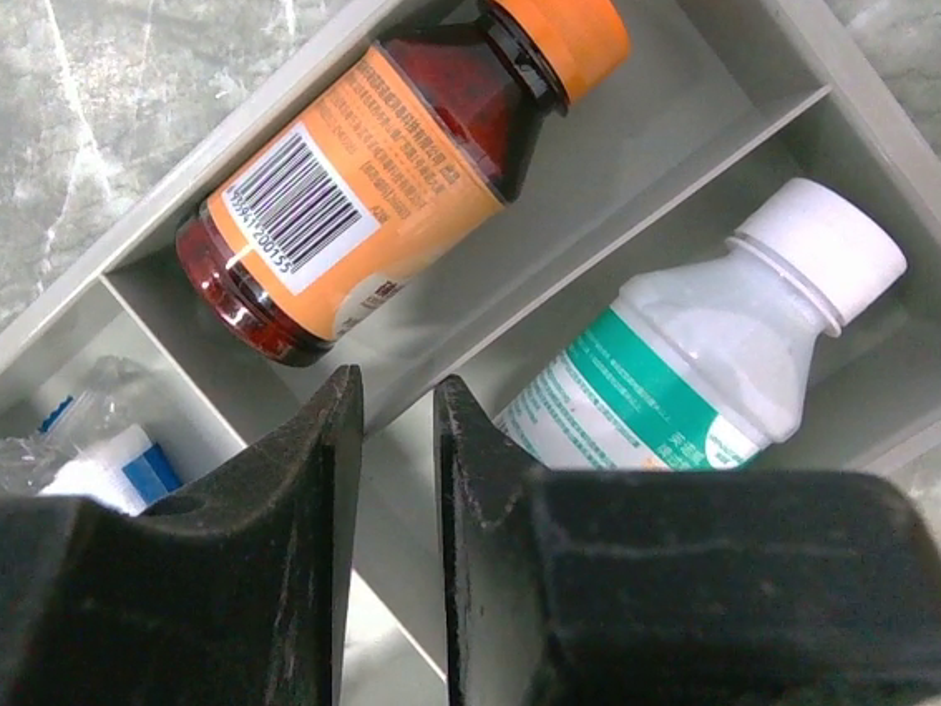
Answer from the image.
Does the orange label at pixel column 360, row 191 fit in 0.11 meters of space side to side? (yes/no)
yes

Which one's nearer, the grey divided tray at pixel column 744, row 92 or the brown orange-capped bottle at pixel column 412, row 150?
brown orange-capped bottle

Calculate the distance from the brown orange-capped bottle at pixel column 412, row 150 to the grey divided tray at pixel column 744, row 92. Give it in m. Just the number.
0.086

